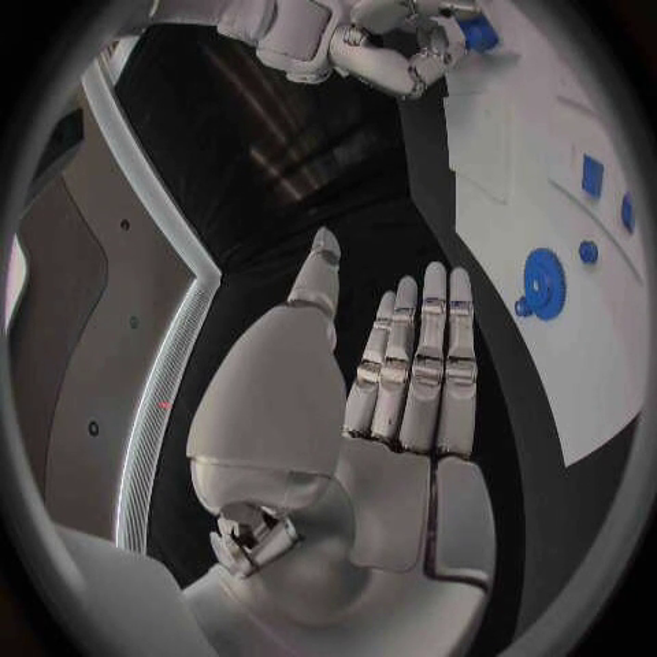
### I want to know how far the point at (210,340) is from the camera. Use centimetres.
120.2

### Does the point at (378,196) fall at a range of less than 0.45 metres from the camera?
Nope

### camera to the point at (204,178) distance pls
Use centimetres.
89.1

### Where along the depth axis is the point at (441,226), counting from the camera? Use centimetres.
35.8

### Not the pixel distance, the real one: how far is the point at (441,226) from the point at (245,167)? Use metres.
1.125

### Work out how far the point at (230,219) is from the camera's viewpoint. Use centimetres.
116.8

